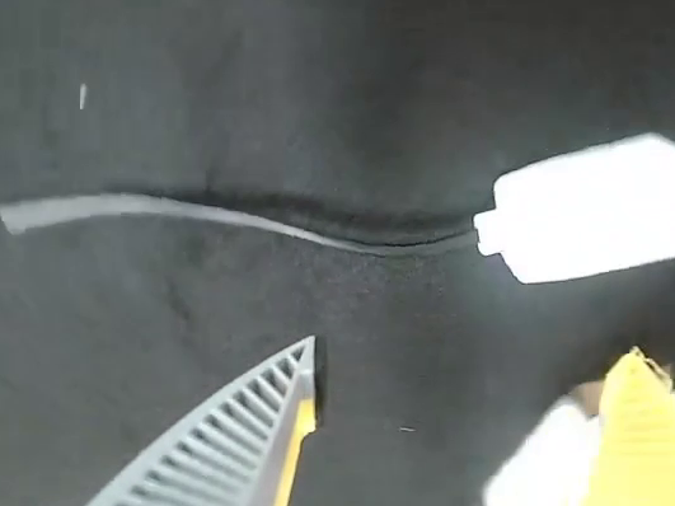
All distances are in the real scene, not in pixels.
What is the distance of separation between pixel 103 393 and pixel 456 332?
0.12 meters

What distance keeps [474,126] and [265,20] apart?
2.44 inches

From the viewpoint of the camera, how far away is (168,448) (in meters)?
0.09

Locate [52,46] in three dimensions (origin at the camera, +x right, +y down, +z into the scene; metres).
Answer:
(-0.069, -0.050, 0.143)

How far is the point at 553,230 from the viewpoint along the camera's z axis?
17.2 centimetres

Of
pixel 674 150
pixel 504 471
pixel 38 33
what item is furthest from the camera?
pixel 504 471

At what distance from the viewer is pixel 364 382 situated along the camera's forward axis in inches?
7.92

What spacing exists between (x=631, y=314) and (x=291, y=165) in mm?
126

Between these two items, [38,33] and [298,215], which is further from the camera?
[298,215]

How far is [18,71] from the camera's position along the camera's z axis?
0.15 meters

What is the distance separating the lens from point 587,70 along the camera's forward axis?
0.15 meters

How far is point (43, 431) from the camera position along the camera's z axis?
7.97 inches

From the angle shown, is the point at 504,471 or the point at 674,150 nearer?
the point at 674,150

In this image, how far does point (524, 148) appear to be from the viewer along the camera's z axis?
0.537 feet

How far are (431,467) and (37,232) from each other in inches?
6.34

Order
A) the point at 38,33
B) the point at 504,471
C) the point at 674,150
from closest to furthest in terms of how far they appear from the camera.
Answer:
the point at 38,33
the point at 674,150
the point at 504,471

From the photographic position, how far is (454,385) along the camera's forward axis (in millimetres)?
204

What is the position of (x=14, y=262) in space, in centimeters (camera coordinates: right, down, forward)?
(-9.4, 0.3, 17.2)

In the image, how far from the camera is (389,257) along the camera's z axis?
7.03 inches

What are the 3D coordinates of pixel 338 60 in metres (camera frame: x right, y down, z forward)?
(0.000, -0.049, 0.149)

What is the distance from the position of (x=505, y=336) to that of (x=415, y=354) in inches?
1.23

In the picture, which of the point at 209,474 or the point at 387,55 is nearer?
the point at 209,474
